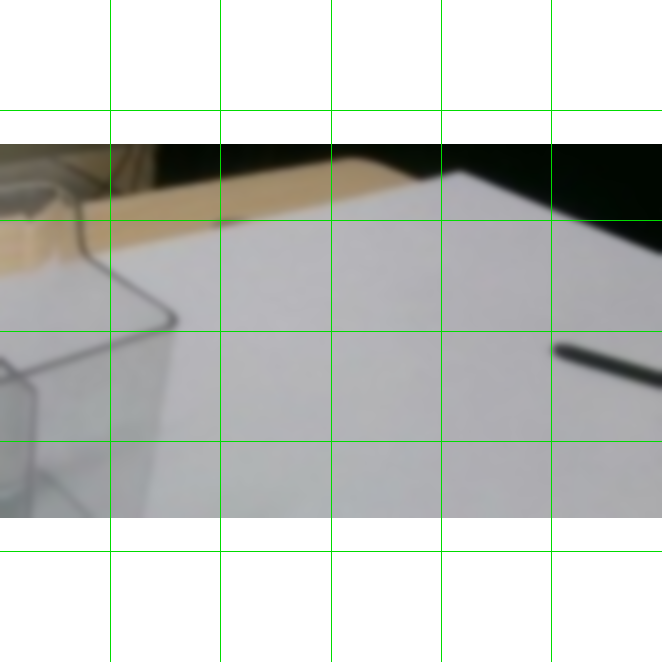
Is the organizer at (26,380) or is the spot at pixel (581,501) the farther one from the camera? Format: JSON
{"estimate": "spot at pixel (581,501)"}
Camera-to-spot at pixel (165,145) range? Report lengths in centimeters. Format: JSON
{"estimate_cm": 147.1}
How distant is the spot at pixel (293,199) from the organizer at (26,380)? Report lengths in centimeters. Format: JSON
{"estimate_cm": 46.8}
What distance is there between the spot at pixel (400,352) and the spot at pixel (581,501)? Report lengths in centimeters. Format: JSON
{"estimate_cm": 11.2}
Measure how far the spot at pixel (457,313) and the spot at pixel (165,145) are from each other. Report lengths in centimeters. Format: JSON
{"estimate_cm": 115.3}
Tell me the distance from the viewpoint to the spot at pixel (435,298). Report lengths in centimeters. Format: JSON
{"estimate_cm": 45.4}
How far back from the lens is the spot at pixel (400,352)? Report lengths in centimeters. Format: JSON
{"estimate_cm": 38.7}
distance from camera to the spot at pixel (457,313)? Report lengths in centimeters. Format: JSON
{"estimate_cm": 44.2}
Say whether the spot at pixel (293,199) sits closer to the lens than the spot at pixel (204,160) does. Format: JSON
{"estimate": true}
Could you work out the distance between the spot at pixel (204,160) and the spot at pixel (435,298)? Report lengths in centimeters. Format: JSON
{"estimate_cm": 118.0}
